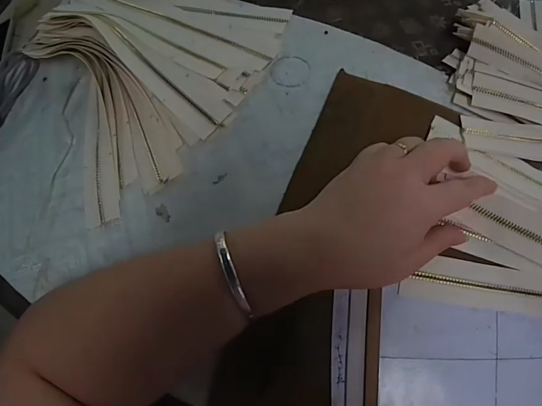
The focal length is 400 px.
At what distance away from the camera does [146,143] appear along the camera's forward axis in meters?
0.314

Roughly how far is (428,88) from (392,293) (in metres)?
0.189

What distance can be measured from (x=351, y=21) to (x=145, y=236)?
0.274 meters

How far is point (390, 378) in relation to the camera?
0.236 meters

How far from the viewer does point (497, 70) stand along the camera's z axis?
302 millimetres

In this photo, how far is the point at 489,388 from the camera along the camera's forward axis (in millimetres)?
224

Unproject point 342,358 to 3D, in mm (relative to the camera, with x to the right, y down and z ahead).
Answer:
(43, 102, 242)

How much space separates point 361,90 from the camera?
318 millimetres

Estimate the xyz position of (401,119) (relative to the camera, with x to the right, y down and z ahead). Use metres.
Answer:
(0.102, -0.069, 0.302)

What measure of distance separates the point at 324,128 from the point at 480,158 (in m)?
0.127

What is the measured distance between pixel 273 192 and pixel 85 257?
0.159 meters

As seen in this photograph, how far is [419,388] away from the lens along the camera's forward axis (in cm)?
23.0

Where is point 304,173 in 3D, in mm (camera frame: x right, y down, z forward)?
(25, -22, 298)

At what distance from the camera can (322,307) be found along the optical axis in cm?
25.6

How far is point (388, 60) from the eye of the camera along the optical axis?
336 mm

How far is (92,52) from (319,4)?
0.759 ft

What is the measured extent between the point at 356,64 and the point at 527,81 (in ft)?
0.521

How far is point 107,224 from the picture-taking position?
0.297 meters
